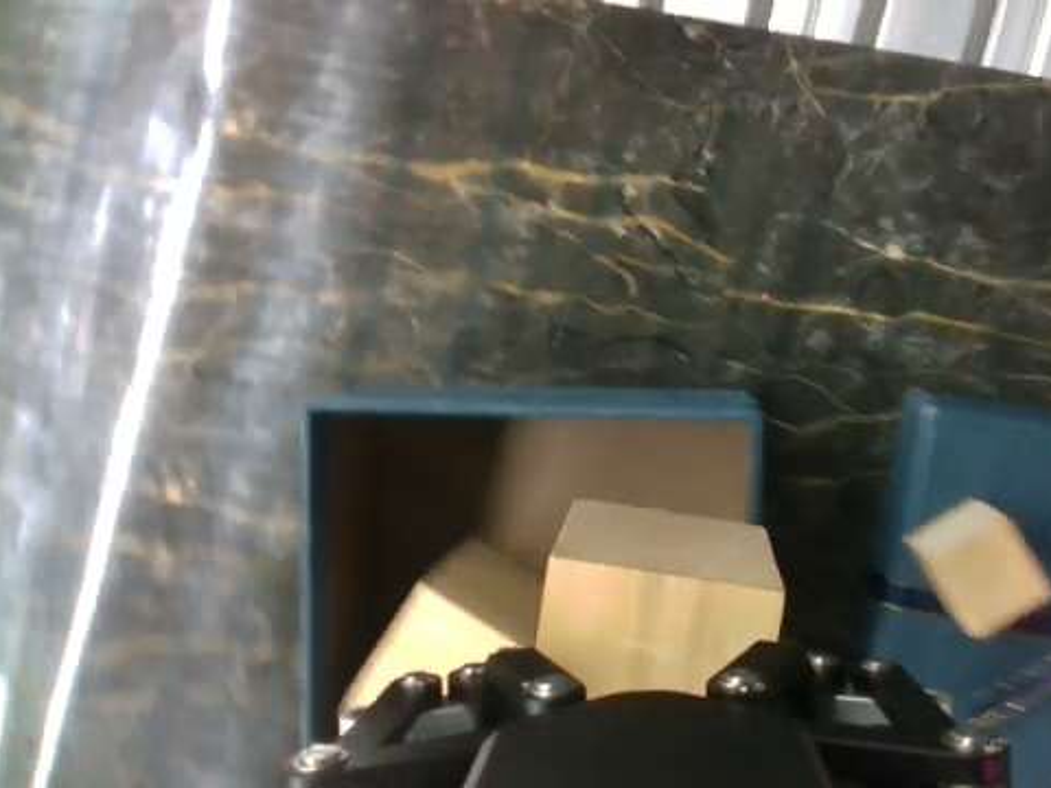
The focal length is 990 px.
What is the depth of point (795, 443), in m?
0.38
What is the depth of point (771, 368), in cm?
37.4
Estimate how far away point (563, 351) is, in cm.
37.7
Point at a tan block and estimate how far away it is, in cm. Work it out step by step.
Pixel: (979, 565)
Opposite edges: (948, 513), (1013, 620)
Span in pixels = √((1013 - 948)² + (620 - 513)²) = 125 px
Real span ≈ 3.8 cm
Distance = focal length · real span / span in pixels = 990 · 3.8 / 125 = 30.1 cm
